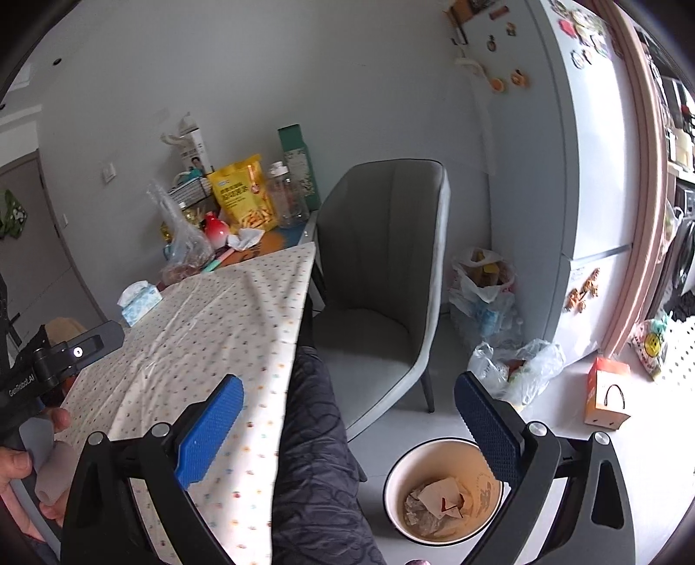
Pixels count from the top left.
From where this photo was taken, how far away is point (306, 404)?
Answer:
About 511 millimeters.
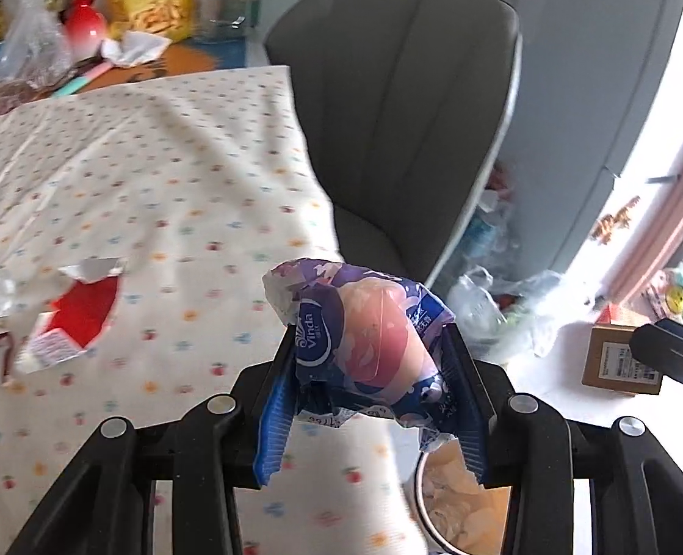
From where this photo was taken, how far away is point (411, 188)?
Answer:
About 608 millimeters.
